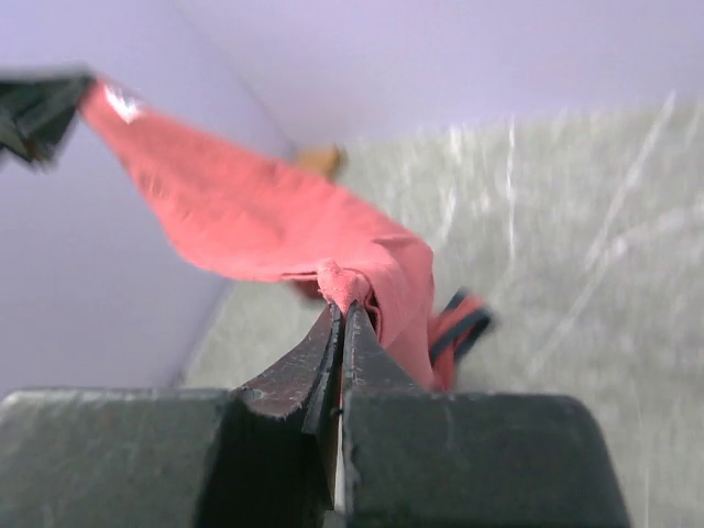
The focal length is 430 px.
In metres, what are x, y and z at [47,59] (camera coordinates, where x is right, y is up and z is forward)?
(-0.522, 0.337, 0.712)

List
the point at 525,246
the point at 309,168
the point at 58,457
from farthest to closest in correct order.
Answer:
1. the point at 309,168
2. the point at 525,246
3. the point at 58,457

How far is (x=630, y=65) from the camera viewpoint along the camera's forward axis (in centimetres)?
63.8

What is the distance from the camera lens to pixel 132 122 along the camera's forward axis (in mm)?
377

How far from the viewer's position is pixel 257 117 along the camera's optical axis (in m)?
1.061

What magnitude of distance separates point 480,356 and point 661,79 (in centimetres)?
49.7

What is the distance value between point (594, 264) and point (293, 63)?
2.270 feet

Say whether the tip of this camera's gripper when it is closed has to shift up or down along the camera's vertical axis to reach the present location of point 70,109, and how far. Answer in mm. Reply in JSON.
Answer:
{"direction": "up", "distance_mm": 156}

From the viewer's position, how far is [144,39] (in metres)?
0.832

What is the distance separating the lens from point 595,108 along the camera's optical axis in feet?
2.358

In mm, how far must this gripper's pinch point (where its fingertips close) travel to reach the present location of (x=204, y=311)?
899

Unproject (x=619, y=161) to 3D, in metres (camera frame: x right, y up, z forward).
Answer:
(0.389, 0.151, 0.644)

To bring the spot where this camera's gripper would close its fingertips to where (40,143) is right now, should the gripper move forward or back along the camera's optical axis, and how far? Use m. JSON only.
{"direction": "forward", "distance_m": 0.233}

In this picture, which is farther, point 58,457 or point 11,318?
point 11,318

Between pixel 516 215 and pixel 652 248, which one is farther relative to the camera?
pixel 516 215

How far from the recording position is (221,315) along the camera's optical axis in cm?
92.2

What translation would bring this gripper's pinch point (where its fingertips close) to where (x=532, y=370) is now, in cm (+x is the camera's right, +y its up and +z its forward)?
(22.3, -11.8, 39.5)

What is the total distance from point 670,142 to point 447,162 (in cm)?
35.3

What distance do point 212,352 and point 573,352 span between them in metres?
0.660

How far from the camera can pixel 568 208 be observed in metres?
0.644

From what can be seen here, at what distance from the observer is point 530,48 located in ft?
2.210

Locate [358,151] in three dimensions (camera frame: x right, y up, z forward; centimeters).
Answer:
(-0.7, 25.5, 99.7)

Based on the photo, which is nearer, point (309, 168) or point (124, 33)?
point (124, 33)

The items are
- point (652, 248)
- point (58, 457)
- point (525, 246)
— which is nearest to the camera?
point (58, 457)

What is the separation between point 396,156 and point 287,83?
0.296 m

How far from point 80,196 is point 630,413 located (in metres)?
0.891

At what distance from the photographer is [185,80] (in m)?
0.904
